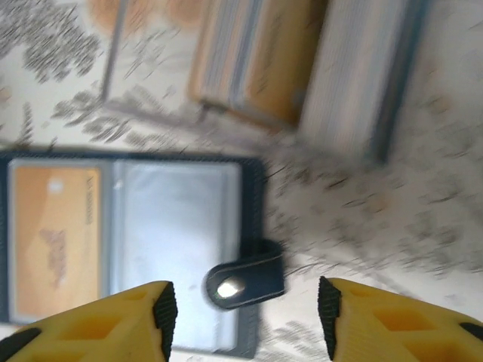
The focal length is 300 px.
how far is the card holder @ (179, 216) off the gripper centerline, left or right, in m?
0.035 meters left
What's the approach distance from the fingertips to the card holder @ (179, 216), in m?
0.065 meters
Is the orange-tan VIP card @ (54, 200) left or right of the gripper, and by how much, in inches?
4.1 inches left
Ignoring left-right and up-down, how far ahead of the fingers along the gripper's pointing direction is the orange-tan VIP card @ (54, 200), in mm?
72 millimeters
